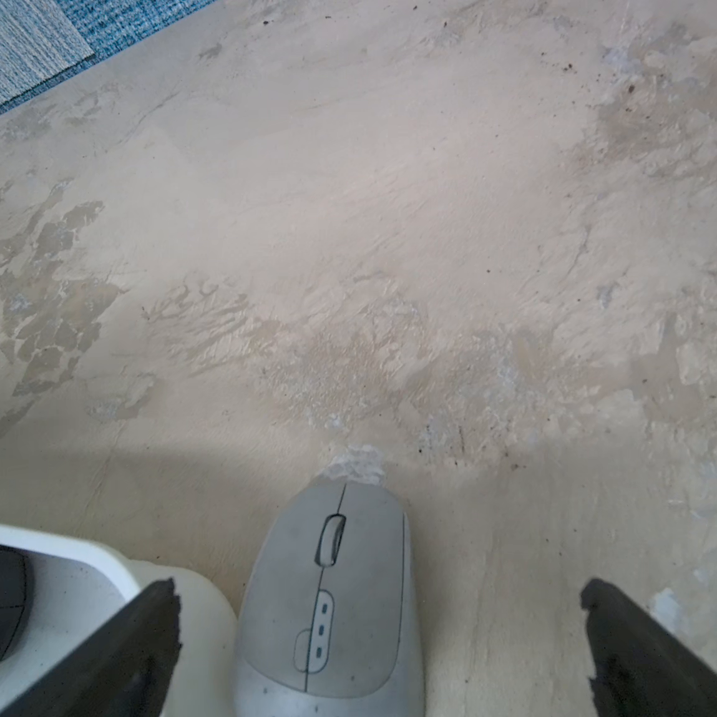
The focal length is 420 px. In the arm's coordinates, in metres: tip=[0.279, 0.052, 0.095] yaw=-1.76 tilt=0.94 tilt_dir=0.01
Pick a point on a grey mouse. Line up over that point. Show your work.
Grey mouse: at (326, 615)
Spot straight below the gripper: (439, 602)
Offset right in the picture ≈ -0.033 m
Offset up in the picture ≈ -0.003 m
Picture right, in the arm's axes = (cos(yaw), sin(yaw)) = (cos(-1.76), sin(-1.76)) = (-0.188, -0.982)
Picture up, in the arm's axes = (-sin(yaw), cos(yaw)) = (0.982, -0.188)
Move = offset right × picture right + offset up × picture up = -0.033 × (-0.188, -0.982) + (-0.003) × (0.982, -0.188) = (0.003, 0.033) m
Target = tip + move = (0.279, 0.052) + (0.003, 0.033) = (0.282, 0.085) m
Distance to move = √(0.003² + 0.033²) = 0.033 m
Lined up to begin with (within 0.02 m)? 0.033 ≥ 0.02, so no
